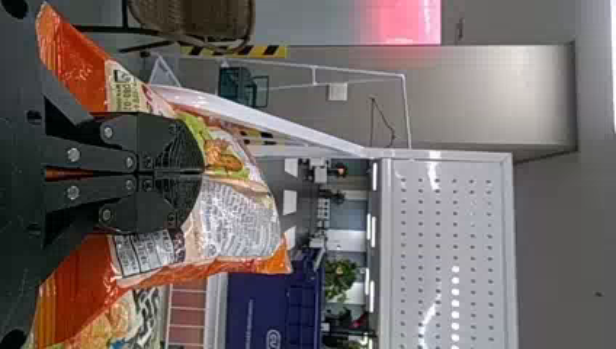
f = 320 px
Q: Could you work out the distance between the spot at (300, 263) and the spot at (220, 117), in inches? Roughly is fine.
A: The spot at (220, 117) lies at a distance from the spot at (300, 263) of about 36 inches.
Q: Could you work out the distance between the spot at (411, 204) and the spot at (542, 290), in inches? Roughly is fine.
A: The spot at (542, 290) lies at a distance from the spot at (411, 204) of about 99 inches.
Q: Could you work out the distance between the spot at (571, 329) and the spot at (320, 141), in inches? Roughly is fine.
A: The spot at (320, 141) lies at a distance from the spot at (571, 329) of about 100 inches.
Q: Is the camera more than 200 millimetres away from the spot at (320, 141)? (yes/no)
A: Yes
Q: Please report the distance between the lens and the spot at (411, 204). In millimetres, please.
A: The spot at (411, 204) appears at a camera distance of 469 millimetres.
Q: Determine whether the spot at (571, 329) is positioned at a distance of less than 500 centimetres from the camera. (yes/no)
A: Yes
